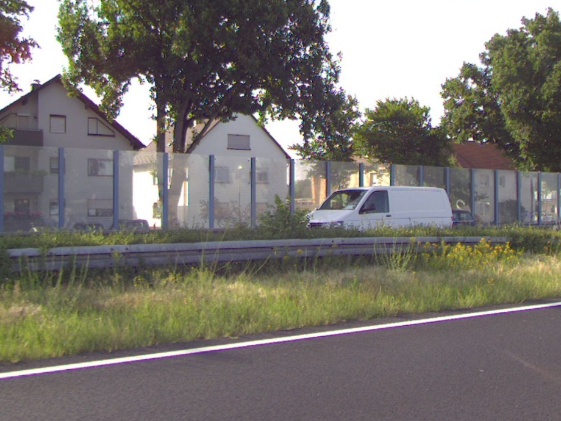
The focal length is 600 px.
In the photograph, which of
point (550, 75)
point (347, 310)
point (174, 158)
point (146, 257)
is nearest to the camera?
point (347, 310)

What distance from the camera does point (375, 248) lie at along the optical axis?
37.3ft

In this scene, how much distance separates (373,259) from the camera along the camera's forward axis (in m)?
10.8

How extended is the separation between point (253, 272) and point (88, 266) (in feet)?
8.12

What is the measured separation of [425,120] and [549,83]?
10.4m

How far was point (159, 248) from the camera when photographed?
891 cm

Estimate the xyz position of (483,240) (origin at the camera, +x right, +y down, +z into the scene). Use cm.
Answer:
(423, 60, 1282)

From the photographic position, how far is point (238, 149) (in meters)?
51.0

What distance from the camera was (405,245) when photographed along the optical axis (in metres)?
11.5

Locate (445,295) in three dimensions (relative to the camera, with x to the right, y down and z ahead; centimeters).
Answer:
(228, 112, 849)

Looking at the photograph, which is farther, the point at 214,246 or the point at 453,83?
the point at 453,83

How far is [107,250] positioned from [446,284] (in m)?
4.96

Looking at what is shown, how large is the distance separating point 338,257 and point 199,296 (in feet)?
11.9

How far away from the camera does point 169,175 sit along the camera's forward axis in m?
27.9

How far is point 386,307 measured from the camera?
772 centimetres

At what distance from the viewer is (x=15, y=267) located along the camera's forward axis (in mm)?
7681

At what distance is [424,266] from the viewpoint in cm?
1037

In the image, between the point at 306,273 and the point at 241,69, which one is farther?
the point at 241,69

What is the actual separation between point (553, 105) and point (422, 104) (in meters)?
10.9

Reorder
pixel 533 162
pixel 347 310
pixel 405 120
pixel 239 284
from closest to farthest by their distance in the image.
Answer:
pixel 347 310
pixel 239 284
pixel 405 120
pixel 533 162

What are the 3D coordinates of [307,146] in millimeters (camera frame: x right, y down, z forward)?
(1536, -3669, 35904)

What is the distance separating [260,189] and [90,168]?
14578 mm
